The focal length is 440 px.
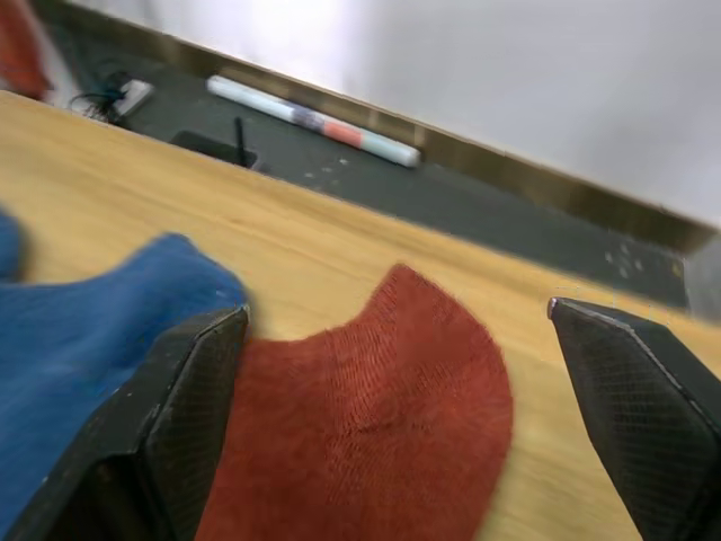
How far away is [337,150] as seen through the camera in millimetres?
995

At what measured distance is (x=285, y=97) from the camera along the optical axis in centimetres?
102.2

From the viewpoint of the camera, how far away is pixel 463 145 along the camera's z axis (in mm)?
943

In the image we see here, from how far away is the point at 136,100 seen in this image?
985 millimetres

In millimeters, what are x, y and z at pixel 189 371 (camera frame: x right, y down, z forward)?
(-27, 16, 70)

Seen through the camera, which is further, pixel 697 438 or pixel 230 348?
pixel 230 348

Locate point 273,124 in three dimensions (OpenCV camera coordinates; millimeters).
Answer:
(-200, -332, 1017)

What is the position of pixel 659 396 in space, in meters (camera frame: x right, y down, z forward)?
(0.045, 0.019, 0.066)

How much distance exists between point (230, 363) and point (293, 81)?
100.9cm

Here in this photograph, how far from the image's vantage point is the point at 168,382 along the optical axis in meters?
0.067

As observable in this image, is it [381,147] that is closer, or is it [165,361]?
[165,361]

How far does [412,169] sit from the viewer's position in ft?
3.286

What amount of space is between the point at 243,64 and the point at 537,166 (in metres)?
0.689

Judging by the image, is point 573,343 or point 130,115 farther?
point 130,115

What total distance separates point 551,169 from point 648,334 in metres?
0.920

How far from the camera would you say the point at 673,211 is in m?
0.874

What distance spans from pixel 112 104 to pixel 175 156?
92.9 centimetres

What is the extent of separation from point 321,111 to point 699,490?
3.406 feet

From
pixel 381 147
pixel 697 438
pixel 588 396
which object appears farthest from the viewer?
pixel 381 147

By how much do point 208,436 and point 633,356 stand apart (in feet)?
0.243

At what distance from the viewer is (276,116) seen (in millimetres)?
1018

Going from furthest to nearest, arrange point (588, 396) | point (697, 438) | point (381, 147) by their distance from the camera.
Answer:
point (381, 147)
point (588, 396)
point (697, 438)

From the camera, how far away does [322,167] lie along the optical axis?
974mm
